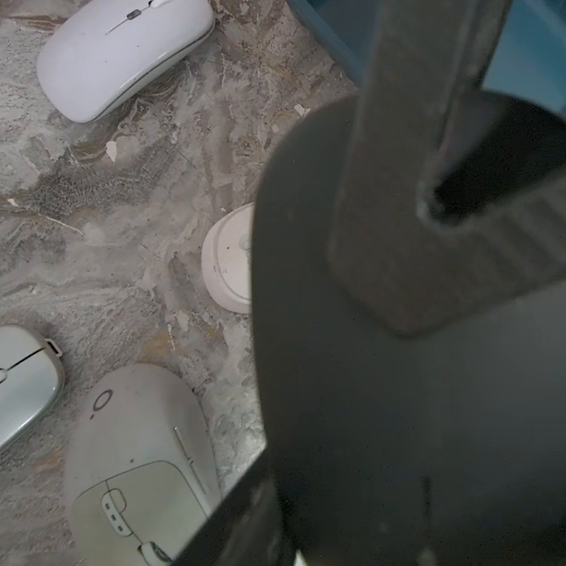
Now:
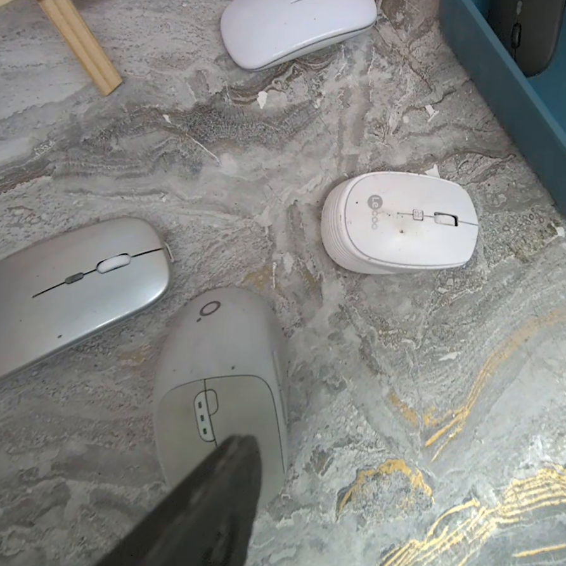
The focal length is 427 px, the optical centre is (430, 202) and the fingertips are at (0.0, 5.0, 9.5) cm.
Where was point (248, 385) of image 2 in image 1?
[151, 472]
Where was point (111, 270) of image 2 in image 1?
out of view
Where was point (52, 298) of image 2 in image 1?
out of view
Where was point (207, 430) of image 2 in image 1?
[122, 526]
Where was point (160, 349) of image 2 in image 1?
[67, 452]
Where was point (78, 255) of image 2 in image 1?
out of view
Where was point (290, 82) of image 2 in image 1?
[138, 122]
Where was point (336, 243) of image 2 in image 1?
[219, 294]
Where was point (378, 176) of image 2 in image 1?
[247, 210]
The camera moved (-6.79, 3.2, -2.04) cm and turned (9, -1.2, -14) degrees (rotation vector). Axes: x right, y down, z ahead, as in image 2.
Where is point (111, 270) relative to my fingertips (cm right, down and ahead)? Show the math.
In image 1: out of view, so can't triangulate
Depth: about 23.3 cm
Right of the camera: about -17.4 cm
Down from the camera: about 3.4 cm
Offset = (right, down, depth) - fingertips = (-17.4, 3.4, 23.3) - (0.0, 5.0, 9.5) = (-17.4, -1.6, 13.8) cm
Would closing now pinch that exact spot? no
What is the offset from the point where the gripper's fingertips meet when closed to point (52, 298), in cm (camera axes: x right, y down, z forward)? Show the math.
In image 1: out of view, so can't triangulate
Depth: about 22.4 cm
Right of the camera: about -19.9 cm
Down from the camera: about 4.7 cm
Offset = (right, down, depth) - fingertips = (-19.9, 4.7, 22.4) - (0.0, 5.0, 9.5) = (-19.9, -0.3, 12.9) cm
Would closing now pinch that exact spot? no
